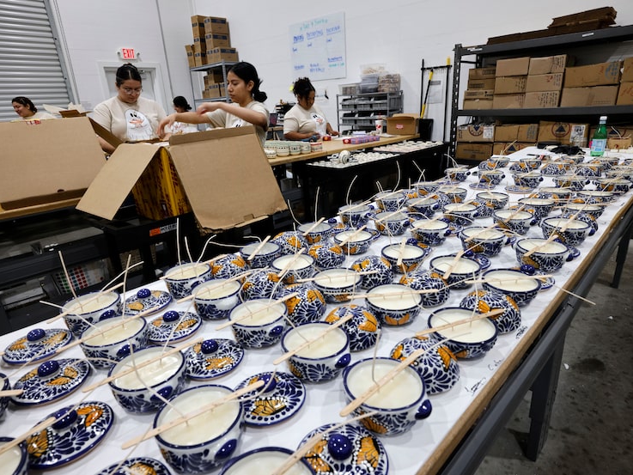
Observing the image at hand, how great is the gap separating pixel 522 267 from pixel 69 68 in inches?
276

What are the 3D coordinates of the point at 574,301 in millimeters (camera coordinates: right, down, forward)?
(730, 182, 1055)

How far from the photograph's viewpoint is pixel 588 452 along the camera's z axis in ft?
4.71

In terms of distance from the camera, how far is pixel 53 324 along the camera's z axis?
92 cm

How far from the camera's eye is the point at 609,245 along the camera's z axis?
1429 mm

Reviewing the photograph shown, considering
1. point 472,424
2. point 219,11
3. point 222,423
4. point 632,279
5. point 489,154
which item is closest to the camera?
point 222,423

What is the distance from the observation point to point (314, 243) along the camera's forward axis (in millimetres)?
1245

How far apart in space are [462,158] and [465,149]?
114mm

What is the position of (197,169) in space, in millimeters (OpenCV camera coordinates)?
(-504, -288, 1570)

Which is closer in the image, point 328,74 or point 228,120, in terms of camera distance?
point 228,120

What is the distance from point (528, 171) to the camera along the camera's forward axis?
6.86 ft

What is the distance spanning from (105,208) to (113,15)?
6313mm

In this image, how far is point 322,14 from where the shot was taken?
5524 mm

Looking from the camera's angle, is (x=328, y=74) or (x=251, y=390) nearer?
(x=251, y=390)

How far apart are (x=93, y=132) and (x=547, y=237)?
2.06m

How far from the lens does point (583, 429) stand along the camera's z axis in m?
1.53

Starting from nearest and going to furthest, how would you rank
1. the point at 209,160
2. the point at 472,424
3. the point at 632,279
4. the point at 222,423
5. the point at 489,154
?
the point at 222,423
the point at 472,424
the point at 209,160
the point at 632,279
the point at 489,154

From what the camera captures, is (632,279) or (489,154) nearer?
(632,279)

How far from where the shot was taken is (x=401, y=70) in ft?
16.3

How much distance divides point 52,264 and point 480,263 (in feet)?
5.99

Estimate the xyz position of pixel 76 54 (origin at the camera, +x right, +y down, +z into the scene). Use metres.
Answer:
(-3.77, -2.87, 5.77)

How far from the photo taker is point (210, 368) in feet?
2.29

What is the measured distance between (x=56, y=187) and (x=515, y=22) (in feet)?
14.7
